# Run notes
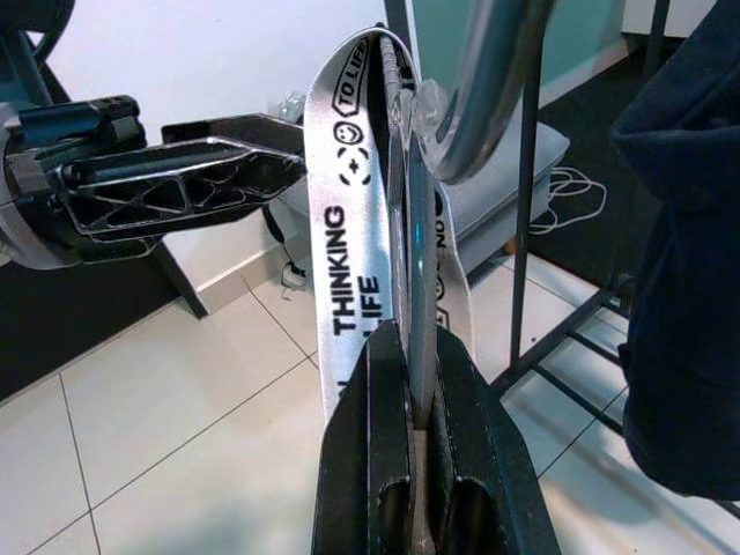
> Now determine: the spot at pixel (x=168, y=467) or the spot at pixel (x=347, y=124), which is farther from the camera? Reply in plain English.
The spot at pixel (x=168, y=467) is more distant.
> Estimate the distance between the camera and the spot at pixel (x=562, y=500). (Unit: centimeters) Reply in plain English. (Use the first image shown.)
82.4 cm.
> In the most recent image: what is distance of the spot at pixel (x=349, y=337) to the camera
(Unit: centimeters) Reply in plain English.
I'd estimate 12.7 cm.
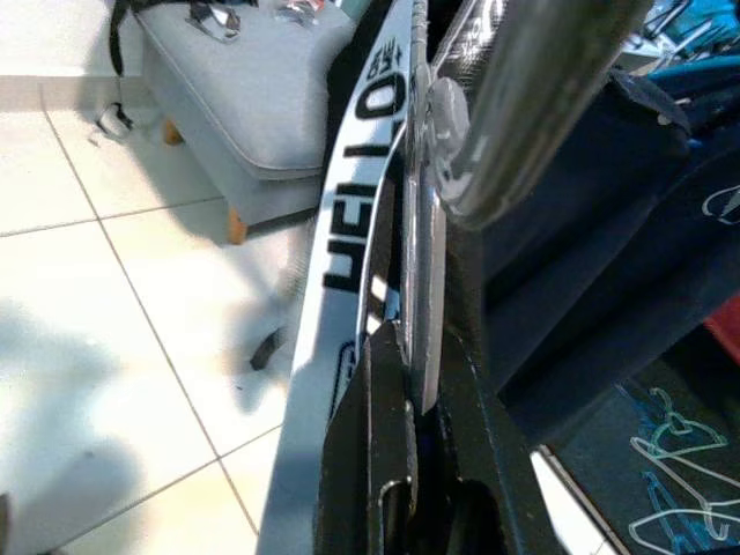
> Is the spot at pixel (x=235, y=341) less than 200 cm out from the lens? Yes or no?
Yes.
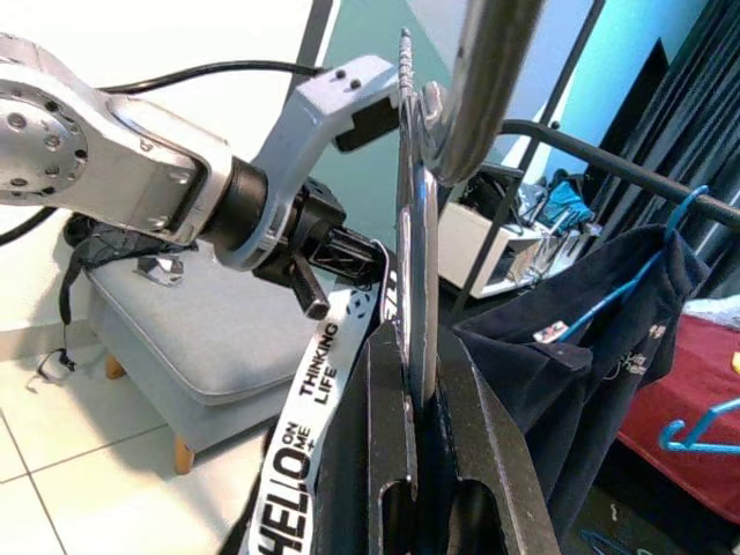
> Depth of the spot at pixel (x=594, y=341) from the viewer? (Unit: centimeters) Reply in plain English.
The spot at pixel (x=594, y=341) sits about 46.6 cm away.
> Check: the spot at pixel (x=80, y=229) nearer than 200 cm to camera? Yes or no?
Yes.
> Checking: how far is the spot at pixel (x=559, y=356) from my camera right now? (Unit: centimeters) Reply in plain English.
Estimated at 41.3 cm.
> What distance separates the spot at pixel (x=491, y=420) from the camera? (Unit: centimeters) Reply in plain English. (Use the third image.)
7.0 cm.
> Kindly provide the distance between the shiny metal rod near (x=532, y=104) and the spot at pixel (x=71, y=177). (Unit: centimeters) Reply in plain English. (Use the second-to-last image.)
Straight line: 122.3 cm.
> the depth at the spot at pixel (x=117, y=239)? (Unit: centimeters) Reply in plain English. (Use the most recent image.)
About 104.0 cm.
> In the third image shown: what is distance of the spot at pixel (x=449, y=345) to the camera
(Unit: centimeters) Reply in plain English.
Looks like 8.3 cm.
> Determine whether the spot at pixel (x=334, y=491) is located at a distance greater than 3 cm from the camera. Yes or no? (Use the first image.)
Yes.
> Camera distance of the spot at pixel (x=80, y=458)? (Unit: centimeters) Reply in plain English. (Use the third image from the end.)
102.6 cm.
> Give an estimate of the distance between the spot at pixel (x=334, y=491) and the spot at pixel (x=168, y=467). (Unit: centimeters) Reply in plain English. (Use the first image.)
approx 107.7 cm
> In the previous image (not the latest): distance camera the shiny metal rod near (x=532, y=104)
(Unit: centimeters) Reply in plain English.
Somewhere near 6.0 cm.
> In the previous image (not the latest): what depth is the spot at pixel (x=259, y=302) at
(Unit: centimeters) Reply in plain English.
Roughly 103.9 cm.
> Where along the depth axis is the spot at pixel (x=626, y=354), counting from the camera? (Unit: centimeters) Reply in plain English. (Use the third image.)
46.6 cm or so.
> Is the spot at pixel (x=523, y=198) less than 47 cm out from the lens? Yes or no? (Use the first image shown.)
No.
